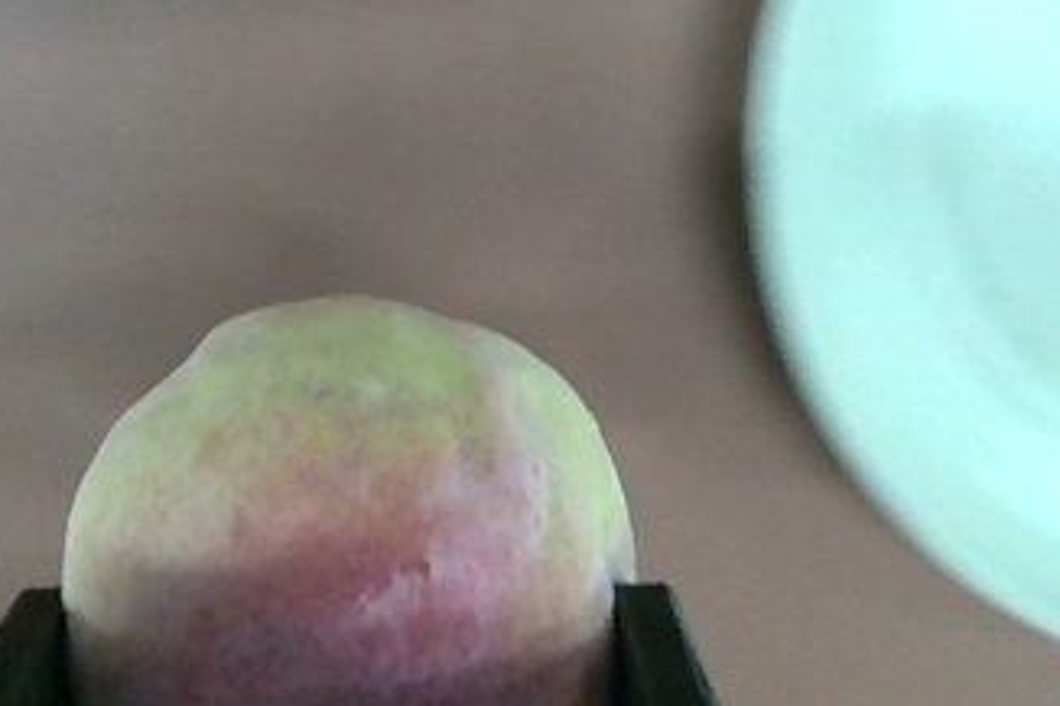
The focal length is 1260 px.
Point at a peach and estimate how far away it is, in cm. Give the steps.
Position in the image: (352, 531)
Opposite edges: (73, 624), (609, 624)
Span in the image = 609 − 73 = 536 px
Real span ≈ 5.9 cm
Distance = focal length × real span / span in the image = 1260 × 5.9 / 536 = 13.9 cm
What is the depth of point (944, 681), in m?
0.28
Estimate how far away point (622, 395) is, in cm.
26.7
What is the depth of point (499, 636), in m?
0.13
